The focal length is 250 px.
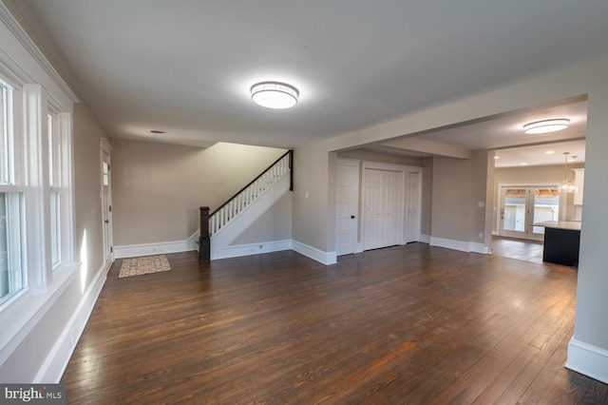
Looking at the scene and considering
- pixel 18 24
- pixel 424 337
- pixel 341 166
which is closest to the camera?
pixel 18 24

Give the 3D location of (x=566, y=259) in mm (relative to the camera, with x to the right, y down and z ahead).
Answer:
(5501, 1184, 5199)

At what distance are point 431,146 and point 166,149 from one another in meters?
5.88

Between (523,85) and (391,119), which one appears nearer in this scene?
(523,85)

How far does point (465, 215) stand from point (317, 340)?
18.1ft

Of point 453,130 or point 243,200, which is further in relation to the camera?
point 243,200

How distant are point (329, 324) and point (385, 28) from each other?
108 inches

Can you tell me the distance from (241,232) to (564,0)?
5484 millimetres

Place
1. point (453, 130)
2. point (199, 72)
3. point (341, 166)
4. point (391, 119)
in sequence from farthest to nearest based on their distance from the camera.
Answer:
point (341, 166) → point (453, 130) → point (391, 119) → point (199, 72)

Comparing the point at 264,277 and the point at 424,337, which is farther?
the point at 264,277

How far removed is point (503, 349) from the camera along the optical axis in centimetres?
237

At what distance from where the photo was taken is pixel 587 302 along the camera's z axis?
2.03 m

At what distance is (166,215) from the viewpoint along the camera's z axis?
227 inches

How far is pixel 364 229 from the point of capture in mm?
6234

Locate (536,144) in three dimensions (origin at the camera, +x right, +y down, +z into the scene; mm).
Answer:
(4067, -1023, 4348)

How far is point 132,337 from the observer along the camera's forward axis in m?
2.49

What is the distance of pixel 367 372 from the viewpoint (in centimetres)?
205

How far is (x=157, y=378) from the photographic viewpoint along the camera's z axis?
1.95 metres

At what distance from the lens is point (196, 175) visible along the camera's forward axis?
6105 millimetres

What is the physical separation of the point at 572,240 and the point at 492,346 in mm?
4711

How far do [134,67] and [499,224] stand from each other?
1119 centimetres

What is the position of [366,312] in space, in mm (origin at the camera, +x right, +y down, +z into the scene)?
(770, 1358, 3072)

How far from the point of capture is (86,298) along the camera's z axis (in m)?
2.87
